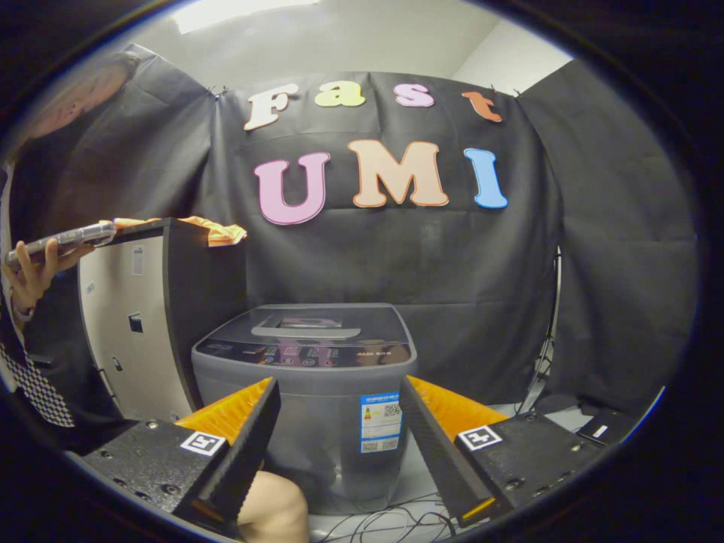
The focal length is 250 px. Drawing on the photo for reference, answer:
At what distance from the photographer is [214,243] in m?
0.47

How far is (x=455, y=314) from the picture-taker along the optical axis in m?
0.92

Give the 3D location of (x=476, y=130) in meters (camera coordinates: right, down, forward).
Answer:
(0.539, -0.746, 0.865)

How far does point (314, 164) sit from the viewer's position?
0.86 meters

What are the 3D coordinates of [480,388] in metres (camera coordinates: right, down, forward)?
(0.581, 0.627, 0.954)

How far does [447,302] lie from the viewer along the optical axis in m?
0.91

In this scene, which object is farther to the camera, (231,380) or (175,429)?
(231,380)

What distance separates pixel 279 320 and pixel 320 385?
0.29 metres

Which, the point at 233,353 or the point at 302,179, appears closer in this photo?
the point at 233,353

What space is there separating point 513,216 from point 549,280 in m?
0.40

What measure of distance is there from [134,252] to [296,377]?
0.41m

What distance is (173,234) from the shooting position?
1.109 ft

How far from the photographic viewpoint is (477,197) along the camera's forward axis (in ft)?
2.91

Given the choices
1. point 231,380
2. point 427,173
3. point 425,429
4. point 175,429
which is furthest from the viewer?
point 427,173

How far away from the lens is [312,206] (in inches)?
34.46

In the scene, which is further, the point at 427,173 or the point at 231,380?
the point at 427,173

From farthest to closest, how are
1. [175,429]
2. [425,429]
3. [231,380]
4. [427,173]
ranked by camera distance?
[427,173] > [231,380] > [425,429] > [175,429]

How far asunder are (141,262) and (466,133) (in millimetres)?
1236

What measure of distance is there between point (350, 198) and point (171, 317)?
0.73 m

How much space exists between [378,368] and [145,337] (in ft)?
1.54

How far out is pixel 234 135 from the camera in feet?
2.84

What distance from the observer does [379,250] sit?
89.2 cm

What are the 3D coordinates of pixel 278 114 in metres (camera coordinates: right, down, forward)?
(-0.354, -0.826, 0.853)
